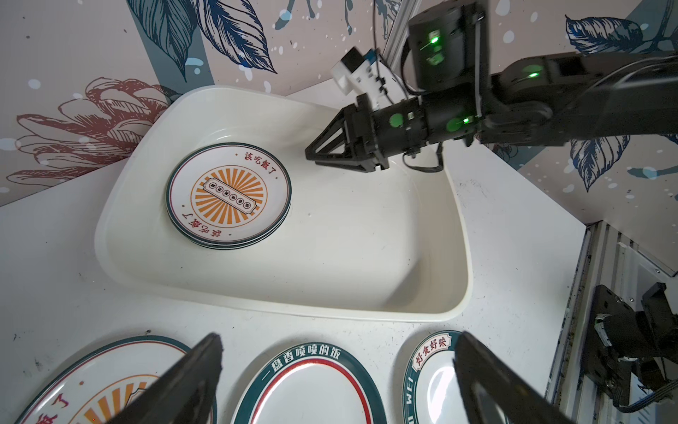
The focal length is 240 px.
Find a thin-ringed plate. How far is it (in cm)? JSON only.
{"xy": [314, 384], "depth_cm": 29.6}
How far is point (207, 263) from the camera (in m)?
0.340
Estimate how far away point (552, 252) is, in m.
0.511
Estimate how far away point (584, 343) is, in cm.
41.7
